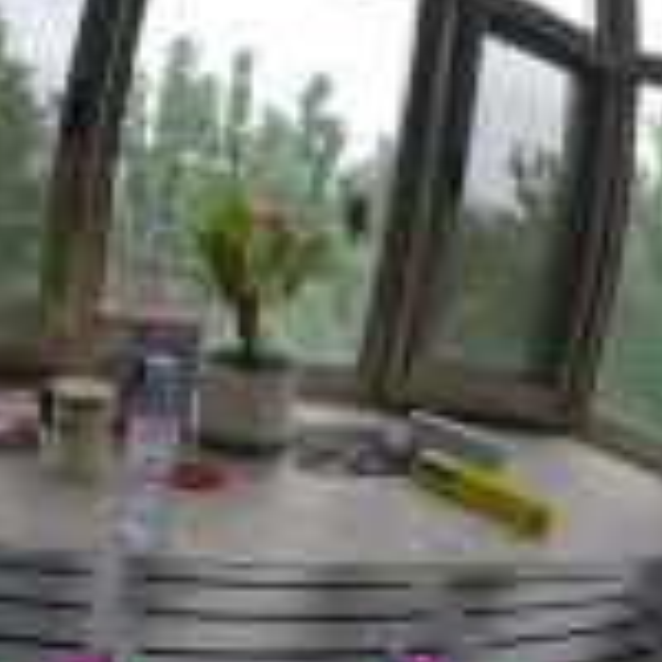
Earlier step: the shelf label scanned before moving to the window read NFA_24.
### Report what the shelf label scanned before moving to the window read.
The shelf label read NFA_24.

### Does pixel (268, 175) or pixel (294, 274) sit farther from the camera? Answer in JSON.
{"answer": "pixel (268, 175)"}

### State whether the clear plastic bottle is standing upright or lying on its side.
The bottle is standing upright.

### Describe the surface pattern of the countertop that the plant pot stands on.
The countertop is pale grey with a fine speckled pattern.

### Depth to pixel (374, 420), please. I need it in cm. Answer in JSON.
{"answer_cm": 130.9}

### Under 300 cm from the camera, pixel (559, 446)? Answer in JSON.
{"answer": true}

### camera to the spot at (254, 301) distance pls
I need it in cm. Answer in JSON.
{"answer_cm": 98.0}

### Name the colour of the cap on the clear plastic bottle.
Blue

